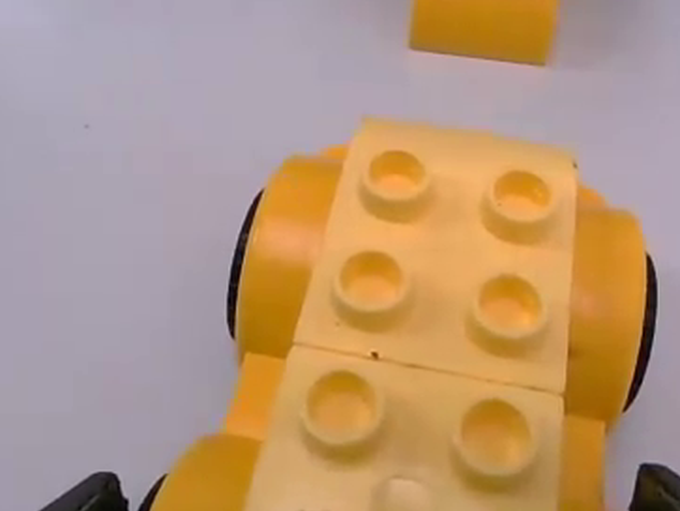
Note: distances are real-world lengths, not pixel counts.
**What is the distance between the spot at x=167, y=111 and the spot at x=77, y=199, measured point to point?**
1.1 inches

**How far does the spot at x=238, y=324 lie from the point of view of this shot?**
3.9 inches

**Say which is nearer to the lens: the spot at x=360, y=495 or the spot at x=171, y=234.**
the spot at x=360, y=495

**Tell me how far into the scene the spot at x=77, y=199 sits, measured from the camera.**
5.9 inches

**I want to know how far the spot at x=167, y=111 is from the camera.**
6.4 inches

**If you measured straight from the spot at x=360, y=495 to the spot at x=21, y=29 with a ruler, what would you get?**
6.0 inches

